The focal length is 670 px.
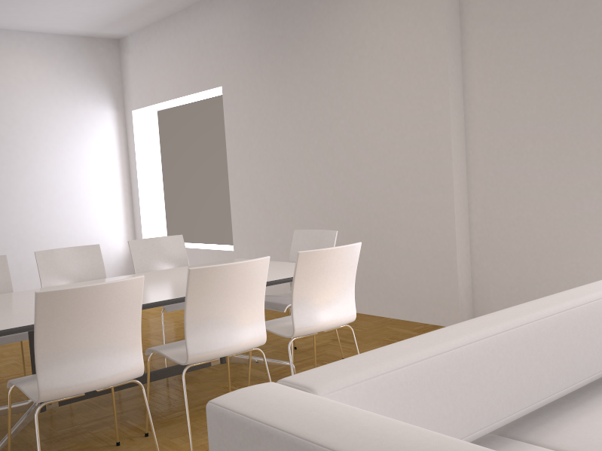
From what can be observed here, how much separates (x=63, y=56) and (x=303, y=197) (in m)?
4.49

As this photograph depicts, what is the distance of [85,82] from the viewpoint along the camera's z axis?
9355 millimetres

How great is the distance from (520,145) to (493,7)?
110 cm

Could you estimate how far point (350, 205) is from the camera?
6339 mm

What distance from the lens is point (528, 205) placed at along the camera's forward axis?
16.8 feet

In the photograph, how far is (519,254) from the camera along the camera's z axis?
17.1 ft

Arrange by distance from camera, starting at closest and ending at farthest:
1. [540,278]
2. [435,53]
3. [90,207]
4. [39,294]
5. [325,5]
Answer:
[39,294], [540,278], [435,53], [325,5], [90,207]

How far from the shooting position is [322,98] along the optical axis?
650 centimetres

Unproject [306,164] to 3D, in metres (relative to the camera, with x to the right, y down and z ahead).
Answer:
(0.05, -0.62, 6.78)

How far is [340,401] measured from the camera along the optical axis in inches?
56.8

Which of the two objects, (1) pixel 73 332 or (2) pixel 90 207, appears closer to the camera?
(1) pixel 73 332

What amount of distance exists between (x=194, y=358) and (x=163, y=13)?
6310mm

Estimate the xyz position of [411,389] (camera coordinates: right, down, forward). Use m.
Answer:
(0.26, 0.39, 1.58)

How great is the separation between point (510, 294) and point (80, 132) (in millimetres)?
6474

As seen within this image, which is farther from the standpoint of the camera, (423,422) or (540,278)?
(540,278)

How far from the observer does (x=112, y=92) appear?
9616mm

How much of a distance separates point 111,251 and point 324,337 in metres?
5.10

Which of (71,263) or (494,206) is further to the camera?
(494,206)

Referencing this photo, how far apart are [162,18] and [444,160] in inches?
191

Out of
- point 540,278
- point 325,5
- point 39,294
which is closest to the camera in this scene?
point 39,294

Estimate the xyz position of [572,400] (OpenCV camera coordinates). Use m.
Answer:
(0.88, 0.57, 2.17)

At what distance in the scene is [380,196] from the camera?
6034mm

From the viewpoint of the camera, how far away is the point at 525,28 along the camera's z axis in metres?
5.01
